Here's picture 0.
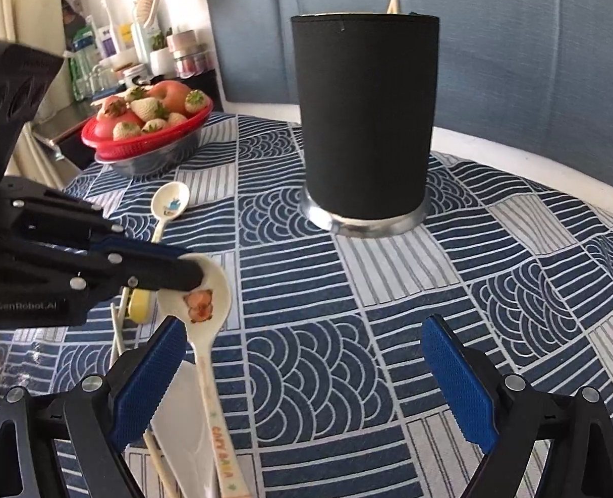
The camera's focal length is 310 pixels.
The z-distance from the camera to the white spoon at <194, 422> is 133 millimetres.
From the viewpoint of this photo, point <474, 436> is 65 millimetres away.
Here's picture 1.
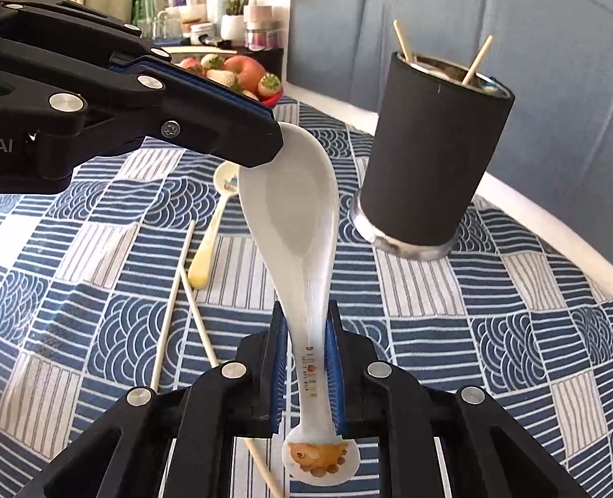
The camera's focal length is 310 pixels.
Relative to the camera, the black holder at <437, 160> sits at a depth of 210 millimetres.
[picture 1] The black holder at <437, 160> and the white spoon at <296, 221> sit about 155 millimetres from each other.
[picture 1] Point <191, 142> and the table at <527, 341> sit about 291 millimetres from each other.
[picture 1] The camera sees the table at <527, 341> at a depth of 217 millimetres.
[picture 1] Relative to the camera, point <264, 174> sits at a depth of 104 millimetres.
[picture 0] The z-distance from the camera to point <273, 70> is 469 millimetres.
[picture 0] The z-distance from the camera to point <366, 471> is 118 millimetres.
